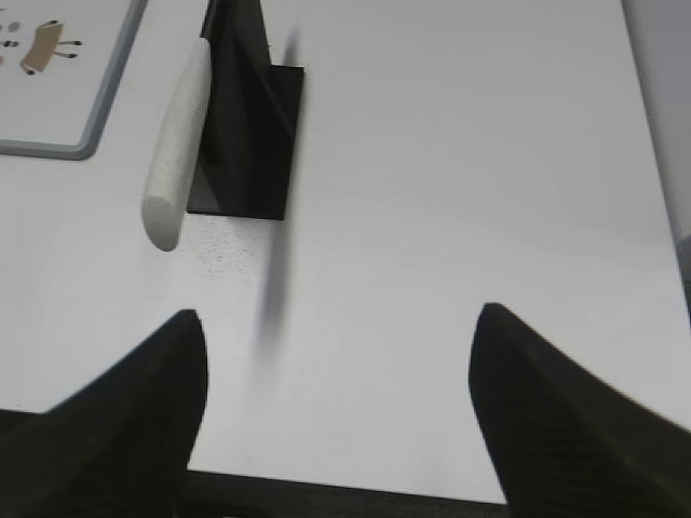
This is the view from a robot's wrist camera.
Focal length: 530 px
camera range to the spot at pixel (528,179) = 44.1 cm.
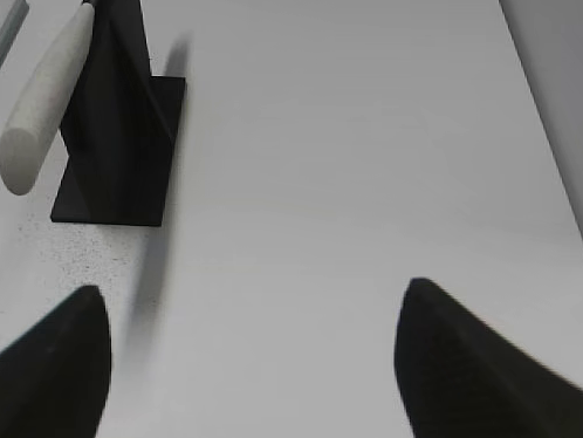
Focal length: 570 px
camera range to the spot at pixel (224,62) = 51.6 cm.
